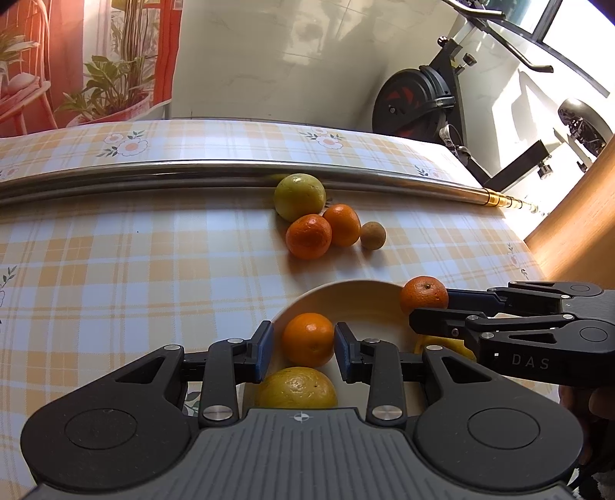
The depth of the spot at (x=436, y=459) is 4.2 centimetres.
The depth of the bowl seen at (x=346, y=292) is 20.8 centimetres.
The depth of the spot at (x=432, y=129) is 94.2 centimetres.
The depth of the spot at (x=242, y=178) is 26.1 centimetres.
The depth of the spot at (x=430, y=267) is 28.4 centimetres.
The depth of the spot at (x=376, y=369) is 8.2 centimetres.
The nearer to the camera, of the spot at (x=164, y=392) and the spot at (x=293, y=91), is the spot at (x=164, y=392).
The actual distance between the bowl seen at (x=346, y=292) and the spot at (x=242, y=178) is close to 14.4 centimetres.
